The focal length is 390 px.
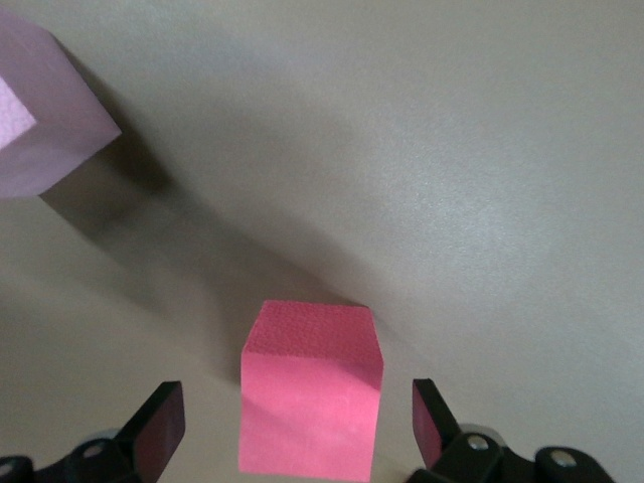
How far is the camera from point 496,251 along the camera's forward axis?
0.208 meters

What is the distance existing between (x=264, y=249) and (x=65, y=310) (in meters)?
0.119

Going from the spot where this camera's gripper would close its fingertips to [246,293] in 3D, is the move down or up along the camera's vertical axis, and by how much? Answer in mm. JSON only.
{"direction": "up", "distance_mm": 32}

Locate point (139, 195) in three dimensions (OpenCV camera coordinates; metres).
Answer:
(-0.097, -0.025, 0.204)

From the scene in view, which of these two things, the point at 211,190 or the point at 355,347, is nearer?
the point at 355,347

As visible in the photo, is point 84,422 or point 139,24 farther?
point 84,422

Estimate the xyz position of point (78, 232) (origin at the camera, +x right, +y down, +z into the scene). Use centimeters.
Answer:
(-13.2, -0.5, 20.8)

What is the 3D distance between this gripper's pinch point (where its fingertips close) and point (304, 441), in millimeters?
25

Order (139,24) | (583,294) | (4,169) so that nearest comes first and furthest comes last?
(4,169) < (139,24) < (583,294)

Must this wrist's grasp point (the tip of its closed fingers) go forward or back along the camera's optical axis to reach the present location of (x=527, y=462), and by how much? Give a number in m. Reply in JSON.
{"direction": "back", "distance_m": 0.061}

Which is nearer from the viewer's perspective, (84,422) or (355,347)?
(355,347)

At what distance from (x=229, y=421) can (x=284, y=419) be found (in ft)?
0.274

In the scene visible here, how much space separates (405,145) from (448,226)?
1.91 inches

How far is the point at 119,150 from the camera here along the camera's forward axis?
20.0 cm

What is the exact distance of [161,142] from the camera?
19.8 centimetres

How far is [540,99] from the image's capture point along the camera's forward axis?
0.192 m

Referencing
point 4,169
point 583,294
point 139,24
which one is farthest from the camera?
point 583,294

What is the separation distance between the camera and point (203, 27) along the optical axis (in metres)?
0.187

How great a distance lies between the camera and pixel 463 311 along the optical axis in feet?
0.706

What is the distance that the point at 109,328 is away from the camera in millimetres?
219

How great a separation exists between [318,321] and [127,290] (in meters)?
0.109

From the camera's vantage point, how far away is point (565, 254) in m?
0.208

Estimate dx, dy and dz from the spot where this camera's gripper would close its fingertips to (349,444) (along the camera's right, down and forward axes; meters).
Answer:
(0.022, 0.027, 0.002)

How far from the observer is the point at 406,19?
185 mm

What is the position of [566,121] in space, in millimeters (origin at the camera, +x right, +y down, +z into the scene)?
(121, -61, 194)

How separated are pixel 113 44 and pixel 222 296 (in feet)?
0.452
